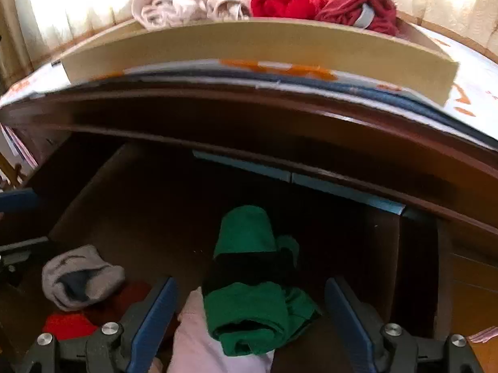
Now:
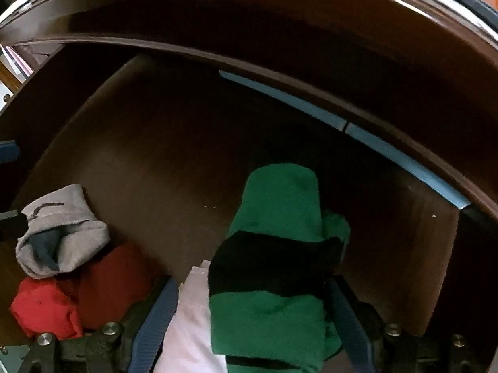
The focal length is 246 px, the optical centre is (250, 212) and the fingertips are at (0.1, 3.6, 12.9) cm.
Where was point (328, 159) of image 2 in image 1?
[279, 203]
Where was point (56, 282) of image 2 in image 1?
[83, 312]
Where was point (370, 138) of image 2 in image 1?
[311, 181]
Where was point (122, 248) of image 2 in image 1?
[136, 283]
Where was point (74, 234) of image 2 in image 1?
[97, 276]
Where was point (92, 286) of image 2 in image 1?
[115, 311]
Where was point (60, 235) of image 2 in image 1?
[86, 277]
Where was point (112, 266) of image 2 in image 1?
[129, 295]
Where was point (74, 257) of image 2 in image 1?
[99, 290]
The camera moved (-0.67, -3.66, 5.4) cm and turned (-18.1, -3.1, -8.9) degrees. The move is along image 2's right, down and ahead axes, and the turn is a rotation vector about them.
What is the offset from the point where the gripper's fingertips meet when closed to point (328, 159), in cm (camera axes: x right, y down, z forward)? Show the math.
In image 1: (279, 203)
Lens distortion: too large to triangulate
Estimated depth: about 16.6 cm
Right of the camera: about 5.5 cm
Down from the camera: about -3.8 cm
Offset = (right, down, depth) - fingertips = (5.5, -3.8, 16.6) - (0.1, 3.6, 12.9) = (5.4, -7.4, 3.7) cm
If I closed now, would that point be between the fingertips? no
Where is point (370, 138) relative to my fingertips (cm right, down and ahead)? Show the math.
In image 1: (311, 181)
Lens distortion: too large to triangulate
Estimated depth: about 15.7 cm
Right of the camera: about 8.7 cm
Down from the camera: about -5.4 cm
Offset = (right, down, depth) - fingertips = (8.7, -5.4, 15.7) - (0.1, 3.6, 12.9) = (8.6, -9.0, 2.8) cm
If I closed now, would that point be between the fingertips? no
